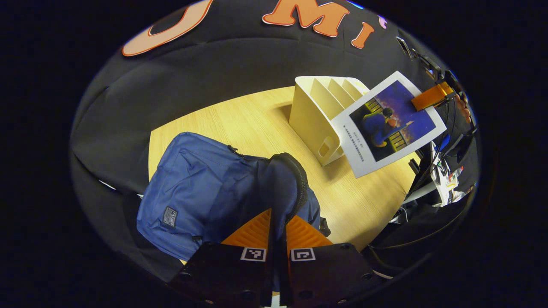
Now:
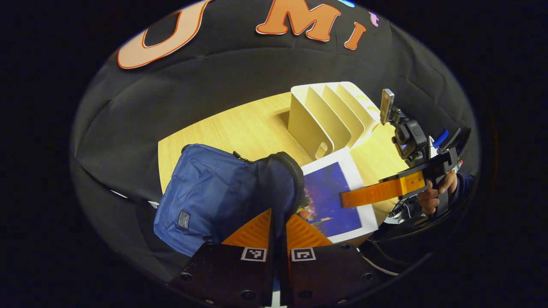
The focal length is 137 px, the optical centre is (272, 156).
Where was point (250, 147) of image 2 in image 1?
[247, 139]
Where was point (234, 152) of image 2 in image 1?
[230, 145]
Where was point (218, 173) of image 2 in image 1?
[210, 167]
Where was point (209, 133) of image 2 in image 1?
[205, 123]
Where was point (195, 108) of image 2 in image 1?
[192, 97]
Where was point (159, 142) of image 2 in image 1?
[152, 131]
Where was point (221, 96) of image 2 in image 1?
[221, 86]
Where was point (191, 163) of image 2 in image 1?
[181, 154]
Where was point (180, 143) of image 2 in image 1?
[172, 132]
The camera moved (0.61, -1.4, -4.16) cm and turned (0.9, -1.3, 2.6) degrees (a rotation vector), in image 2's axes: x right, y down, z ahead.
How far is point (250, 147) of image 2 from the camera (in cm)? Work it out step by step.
Same point in image 1: (247, 139)
Lens distortion: small
With the camera's turn undone = (247, 139) rotated by (-0.9, 1.3, -2.6) degrees = (250, 142)
Disparity in y = 142 − 147 = -5 px, too small to triangulate
Estimated depth ≈ 50.5 cm
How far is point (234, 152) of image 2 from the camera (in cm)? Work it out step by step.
Same point in image 1: (230, 145)
Lens distortion: small
With the camera's turn undone = (230, 145) rotated by (-0.9, 1.3, -2.6) degrees = (233, 149)
Disparity in y = 149 − 152 = -3 px, too small to triangulate
Estimated depth ≈ 47.5 cm
